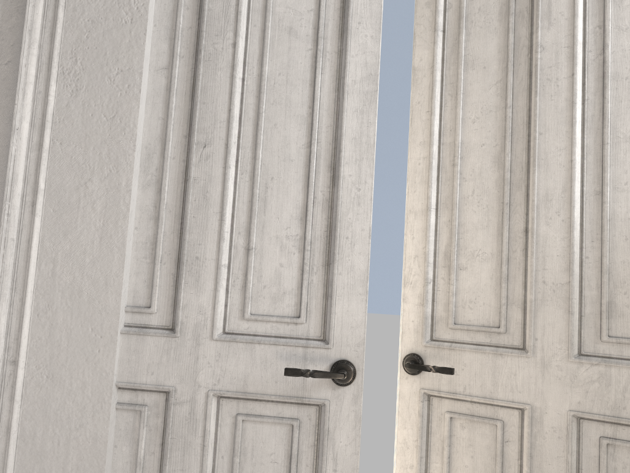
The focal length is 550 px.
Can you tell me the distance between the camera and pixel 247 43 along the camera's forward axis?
1832 mm

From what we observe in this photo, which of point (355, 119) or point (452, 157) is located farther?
point (452, 157)

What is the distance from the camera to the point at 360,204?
5.64 feet

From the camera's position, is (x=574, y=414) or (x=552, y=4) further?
(x=552, y=4)

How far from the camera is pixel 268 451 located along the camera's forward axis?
5.55 feet

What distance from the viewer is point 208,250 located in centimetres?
176

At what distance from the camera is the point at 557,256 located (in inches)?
71.3

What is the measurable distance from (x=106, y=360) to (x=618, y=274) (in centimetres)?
165

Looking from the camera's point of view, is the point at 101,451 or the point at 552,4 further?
the point at 552,4

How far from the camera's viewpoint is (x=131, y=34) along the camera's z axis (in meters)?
1.85

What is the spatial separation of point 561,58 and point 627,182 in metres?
0.48

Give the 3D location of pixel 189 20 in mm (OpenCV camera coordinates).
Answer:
(-429, -755, 1870)

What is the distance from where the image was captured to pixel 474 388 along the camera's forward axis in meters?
1.89

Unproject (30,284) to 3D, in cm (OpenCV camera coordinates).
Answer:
(-93, 14, 179)

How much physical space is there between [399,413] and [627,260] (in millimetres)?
936

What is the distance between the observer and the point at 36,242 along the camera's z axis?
5.91ft

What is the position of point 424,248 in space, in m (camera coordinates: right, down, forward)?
(0.41, 0.03, 2.04)

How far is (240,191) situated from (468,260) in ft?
2.80

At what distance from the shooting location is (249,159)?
1.79 metres

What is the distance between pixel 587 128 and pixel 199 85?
1305mm

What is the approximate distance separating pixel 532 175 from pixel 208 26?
1.22 metres
